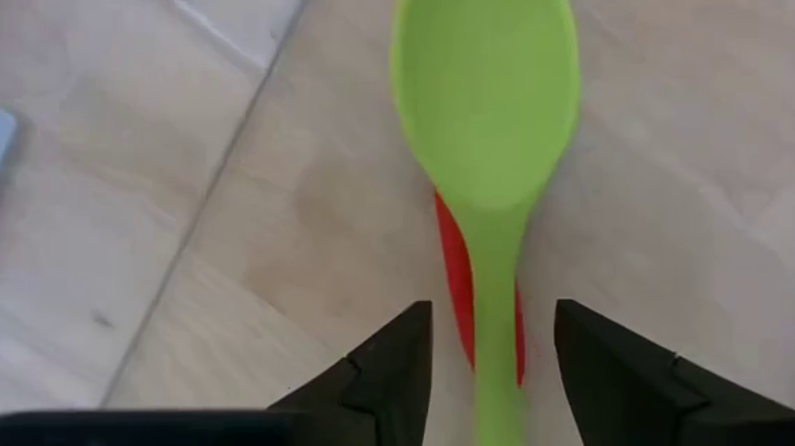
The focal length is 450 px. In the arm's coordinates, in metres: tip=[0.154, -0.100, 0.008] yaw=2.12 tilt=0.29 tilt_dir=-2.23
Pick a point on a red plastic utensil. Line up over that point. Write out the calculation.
Red plastic utensil: pixel (453, 266)
Where the gripper would land: (492, 308)
Gap right in the picture ≈ -0.010 m
Gap up in the picture ≈ 0.010 m
Picture right, in the arm's axes = (cos(yaw), sin(yaw)) = (cos(2.12), sin(2.12)) = (-0.522, 0.853)
Picture up, in the arm's axes = (-sin(yaw), cos(yaw)) = (-0.853, -0.522)
Move = gap right * picture right + gap up * picture up = -0.010 * (-0.522, 0.853) + 0.010 * (-0.853, -0.522) = (-0.003, -0.014) m
Goal = tip + move = (0.154, -0.100) + (-0.003, -0.014) = (0.151, -0.114) m
Length of the move = sqrt((-0.003)^2 + (-0.014)^2) = 0.014 m
Lined up before moving (within 0.02 m)? 0.014 < 0.02, so yes
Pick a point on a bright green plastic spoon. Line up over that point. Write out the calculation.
Bright green plastic spoon: pixel (484, 71)
Where the gripper would land: (492, 308)
Gap right in the picture ≈ -0.003 m
Gap up in the picture ≈ 0.057 m
Picture right, in the arm's axes = (cos(yaw), sin(yaw)) = (cos(2.12), sin(2.12)) = (-0.522, 0.853)
Picture up, in the arm's axes = (-sin(yaw), cos(yaw)) = (-0.853, -0.522)
Move = gap right * picture right + gap up * picture up = -0.003 * (-0.522, 0.853) + 0.057 * (-0.853, -0.522) = (-0.047, -0.032) m
Goal = tip + move = (0.154, -0.100) + (-0.047, -0.032) = (0.107, -0.132) m
Length of the move = sqrt((-0.047)^2 + (-0.032)^2) = 0.057 m
Lined up before moving (within 0.02 m)? 0.057 >= 0.02, so no
